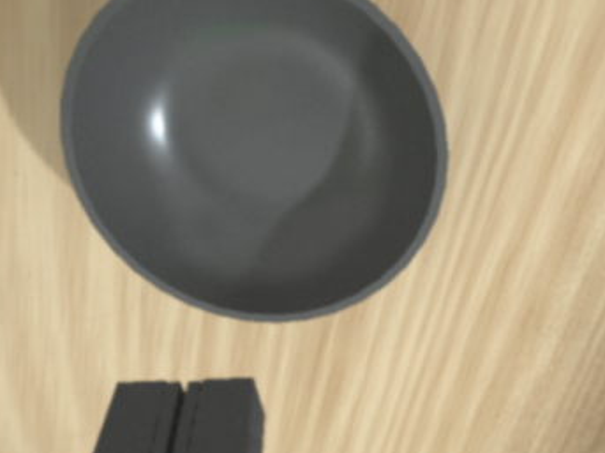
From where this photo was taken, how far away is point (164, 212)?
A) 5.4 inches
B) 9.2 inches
B)
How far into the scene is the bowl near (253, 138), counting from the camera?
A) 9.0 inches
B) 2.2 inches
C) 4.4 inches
A)
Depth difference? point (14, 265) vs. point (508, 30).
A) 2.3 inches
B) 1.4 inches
A)
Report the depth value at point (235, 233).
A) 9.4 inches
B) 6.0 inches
A)
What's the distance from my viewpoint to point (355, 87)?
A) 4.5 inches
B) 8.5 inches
B)
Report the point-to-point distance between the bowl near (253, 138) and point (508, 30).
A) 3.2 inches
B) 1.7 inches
A)
